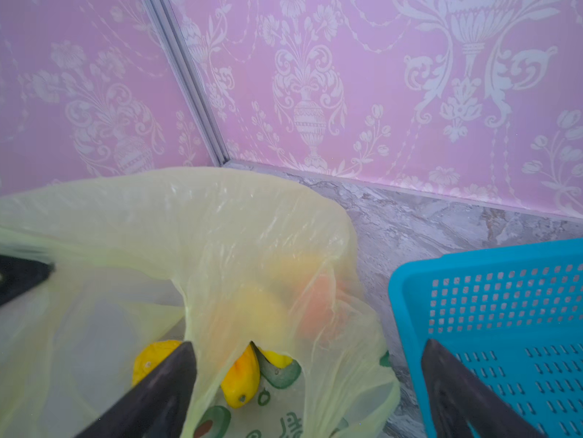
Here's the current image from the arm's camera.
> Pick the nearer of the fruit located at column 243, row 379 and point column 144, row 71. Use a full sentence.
Looking at the fruit located at column 243, row 379 and point column 144, row 71, the camera sits closer to the fruit located at column 243, row 379.
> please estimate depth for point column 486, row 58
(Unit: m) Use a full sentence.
The range from the camera to point column 486, row 58 is 0.32 meters.
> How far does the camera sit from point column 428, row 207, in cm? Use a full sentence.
The camera is separated from point column 428, row 207 by 43 centimeters.
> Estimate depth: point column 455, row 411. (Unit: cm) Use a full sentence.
In this image, the depth of point column 455, row 411 is roughly 7 centimeters.
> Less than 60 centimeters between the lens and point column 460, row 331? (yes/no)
yes
